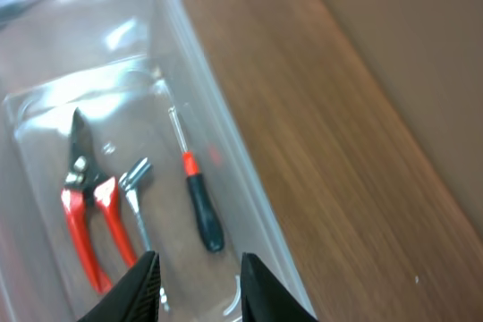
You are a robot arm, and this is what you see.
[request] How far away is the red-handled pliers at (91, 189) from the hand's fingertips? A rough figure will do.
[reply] Measured from the fingertips, the red-handled pliers at (91, 189) are 0.20 m away.
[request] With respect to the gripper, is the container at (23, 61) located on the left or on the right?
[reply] Horizontally, the container at (23, 61) is offset from the gripper to the left.
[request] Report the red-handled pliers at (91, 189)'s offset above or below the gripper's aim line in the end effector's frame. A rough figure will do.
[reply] For the arm to point straight at the red-handled pliers at (91, 189), its up/down shift in the tool frame is 0.07 m down.
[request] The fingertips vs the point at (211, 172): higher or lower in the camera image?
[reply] In the camera image, the fingertips appear lower than the point at (211, 172).
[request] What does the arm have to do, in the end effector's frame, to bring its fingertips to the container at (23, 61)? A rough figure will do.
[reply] In the end effector's own frame, reaching the container at (23, 61) takes a move of 0.18 m left, 0.04 m up and 0.24 m forward.
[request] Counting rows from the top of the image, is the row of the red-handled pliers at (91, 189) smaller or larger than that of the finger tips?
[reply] The row number is smaller for the red-handled pliers at (91, 189).
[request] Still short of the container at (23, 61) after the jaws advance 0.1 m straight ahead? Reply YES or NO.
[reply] YES
